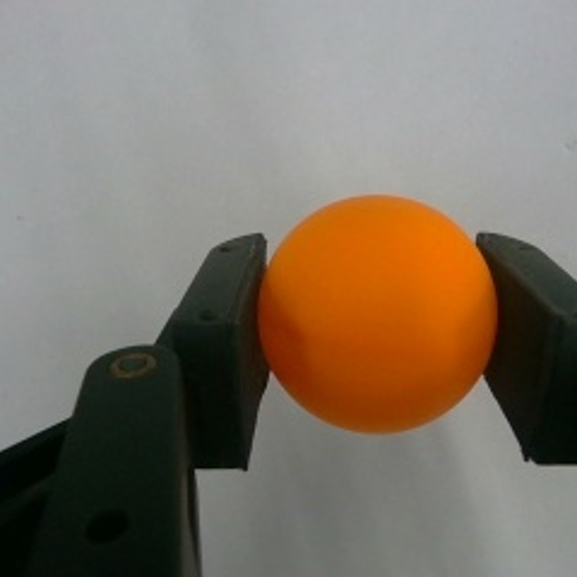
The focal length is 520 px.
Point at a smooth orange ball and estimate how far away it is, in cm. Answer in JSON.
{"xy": [378, 299], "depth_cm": 8.8}
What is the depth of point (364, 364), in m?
0.089
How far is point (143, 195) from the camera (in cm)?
17.3
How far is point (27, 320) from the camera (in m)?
0.173
